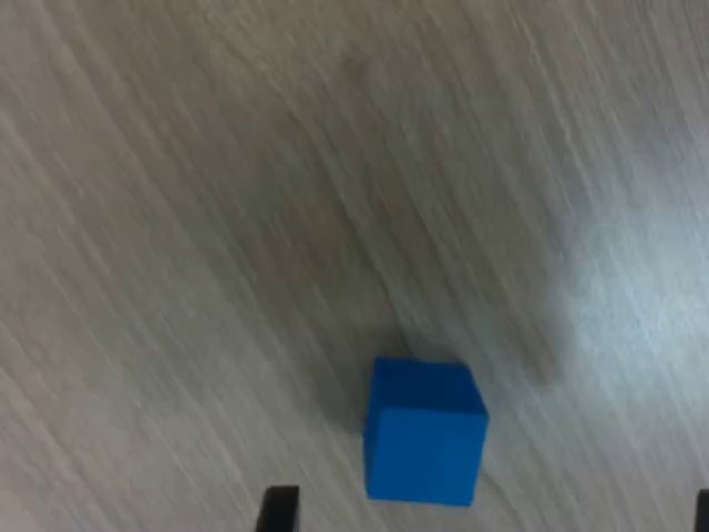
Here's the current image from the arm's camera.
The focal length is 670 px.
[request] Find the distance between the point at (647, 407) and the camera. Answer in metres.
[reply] roughly 0.186 m
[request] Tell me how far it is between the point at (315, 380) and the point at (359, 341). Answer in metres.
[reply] roughly 0.016 m
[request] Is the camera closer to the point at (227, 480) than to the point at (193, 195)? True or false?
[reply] false
